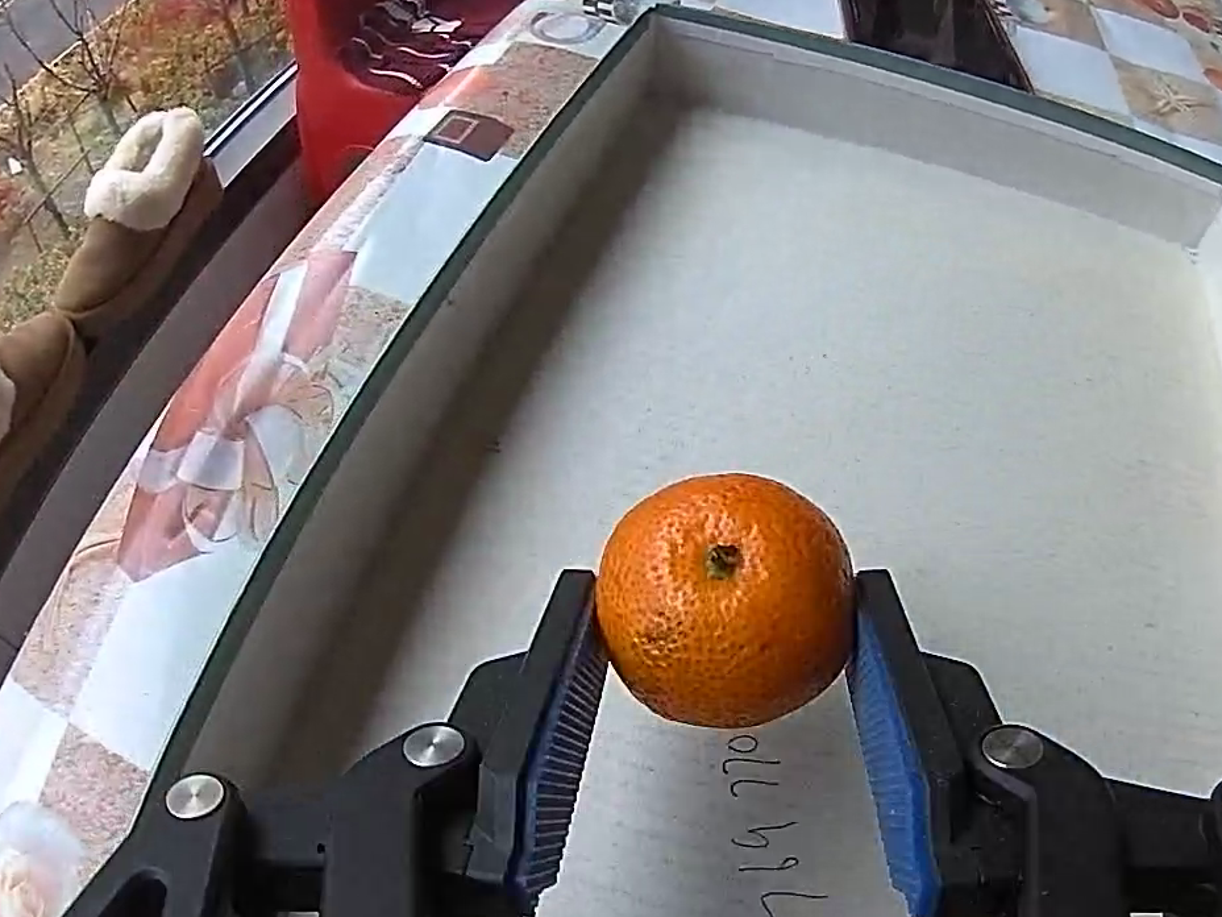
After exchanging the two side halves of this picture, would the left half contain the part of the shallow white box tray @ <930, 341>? Yes.
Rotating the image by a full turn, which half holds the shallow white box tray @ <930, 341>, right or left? Right.
